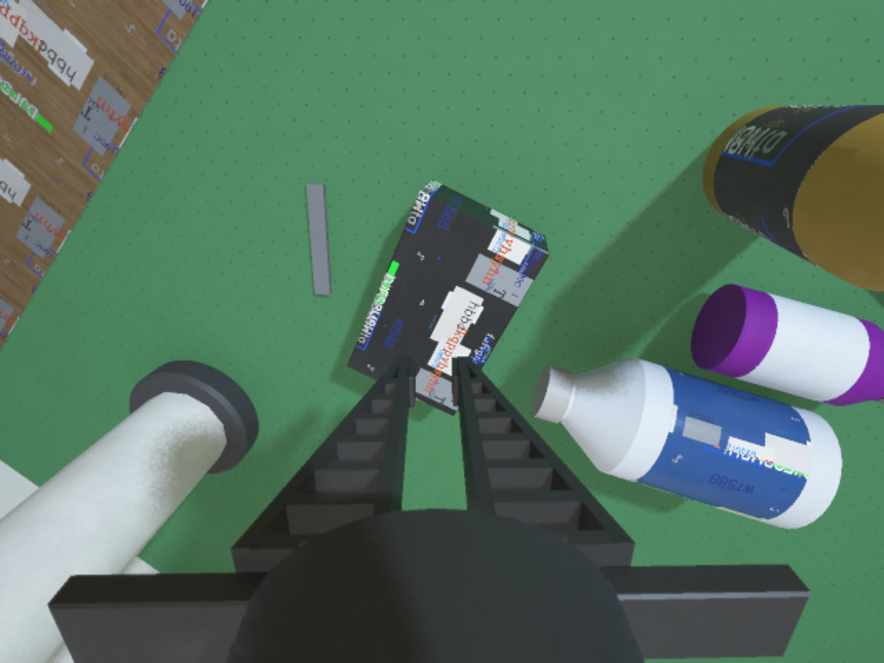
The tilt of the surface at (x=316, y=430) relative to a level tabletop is 0 degrees.
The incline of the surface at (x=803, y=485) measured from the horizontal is 19 degrees.
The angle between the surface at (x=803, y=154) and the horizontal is 90 degrees.
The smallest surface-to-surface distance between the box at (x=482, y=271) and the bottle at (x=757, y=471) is 3.3 centimetres.
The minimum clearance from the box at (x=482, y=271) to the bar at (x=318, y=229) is 3.0 centimetres.
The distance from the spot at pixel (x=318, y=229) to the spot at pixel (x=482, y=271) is 10.4 centimetres.
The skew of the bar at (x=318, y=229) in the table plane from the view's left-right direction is 87 degrees.
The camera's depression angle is 63 degrees.
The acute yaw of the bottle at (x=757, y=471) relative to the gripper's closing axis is 15 degrees.
